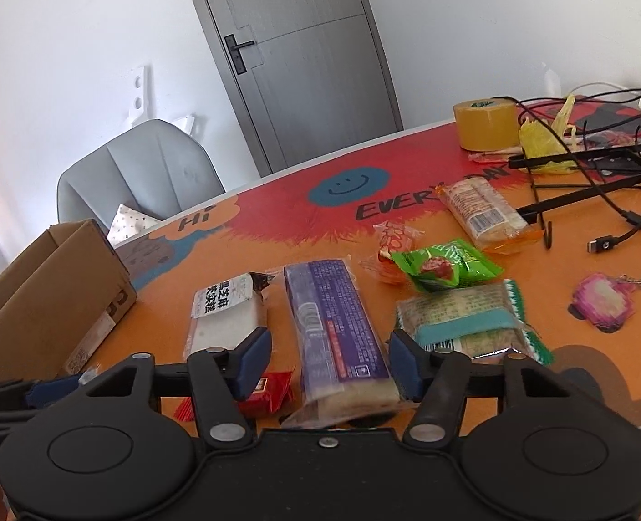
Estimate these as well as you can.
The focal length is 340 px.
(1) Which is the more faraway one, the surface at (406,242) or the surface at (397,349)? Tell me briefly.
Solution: Looks like the surface at (406,242).
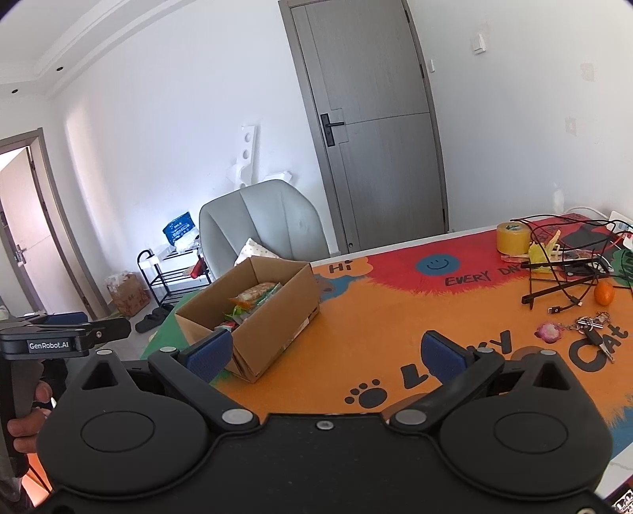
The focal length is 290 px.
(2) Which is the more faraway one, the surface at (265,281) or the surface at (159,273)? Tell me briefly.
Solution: Looks like the surface at (159,273).
